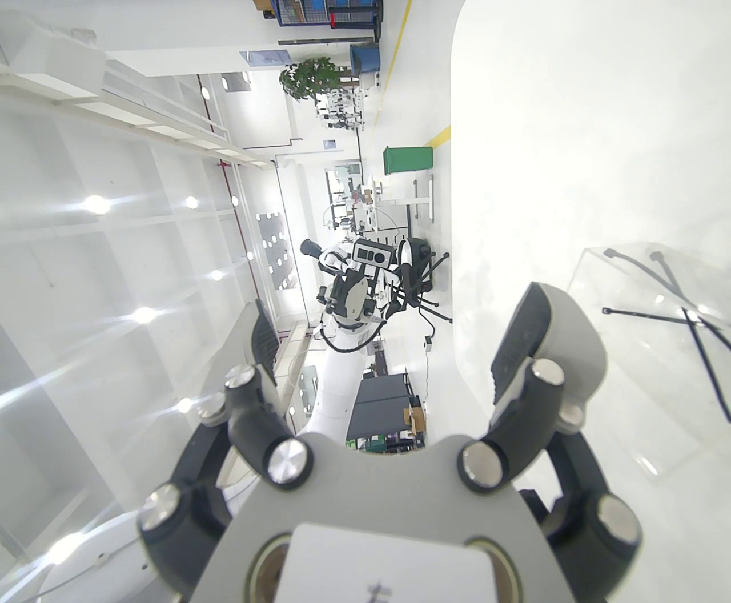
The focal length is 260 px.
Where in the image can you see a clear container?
[594,269]

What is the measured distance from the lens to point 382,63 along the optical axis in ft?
13.601

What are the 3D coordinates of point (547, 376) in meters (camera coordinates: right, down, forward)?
(0.043, 0.025, 0.068)

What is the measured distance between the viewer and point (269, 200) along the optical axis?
706.7 cm

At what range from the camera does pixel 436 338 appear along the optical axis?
3.133 m

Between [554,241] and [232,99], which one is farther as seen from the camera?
[232,99]

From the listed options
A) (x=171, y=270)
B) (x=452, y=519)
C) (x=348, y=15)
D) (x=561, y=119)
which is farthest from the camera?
(x=171, y=270)

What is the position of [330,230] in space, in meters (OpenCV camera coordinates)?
(-1.578, -1.428, 7.122)

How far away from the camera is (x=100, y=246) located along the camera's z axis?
3.926m

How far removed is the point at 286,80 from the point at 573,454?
5.972m

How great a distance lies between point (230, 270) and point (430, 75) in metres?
6.233

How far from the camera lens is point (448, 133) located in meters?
2.021

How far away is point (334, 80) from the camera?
176.33 inches

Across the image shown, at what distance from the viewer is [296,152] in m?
6.662

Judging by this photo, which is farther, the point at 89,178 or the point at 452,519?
the point at 89,178

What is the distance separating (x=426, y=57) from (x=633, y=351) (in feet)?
9.796

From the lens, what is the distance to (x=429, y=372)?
12.068 feet

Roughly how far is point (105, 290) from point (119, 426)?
2.172m
